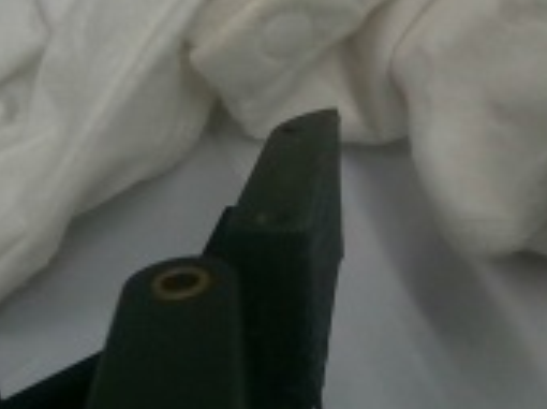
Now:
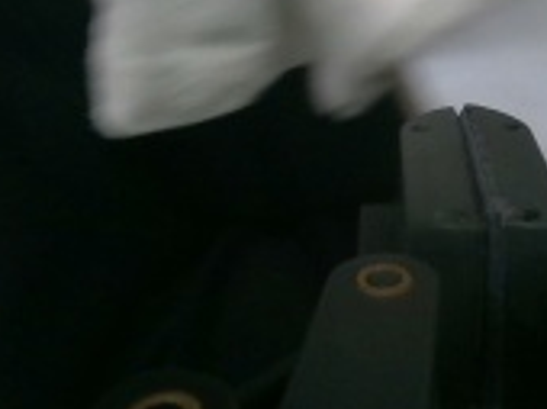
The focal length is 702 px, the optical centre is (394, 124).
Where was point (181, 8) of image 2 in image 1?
out of view
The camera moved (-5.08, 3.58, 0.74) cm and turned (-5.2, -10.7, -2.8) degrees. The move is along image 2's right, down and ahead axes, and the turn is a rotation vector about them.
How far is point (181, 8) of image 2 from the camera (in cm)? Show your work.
Same point in image 1: out of view, so can't triangulate
Depth by eye ≈ 14.5 cm
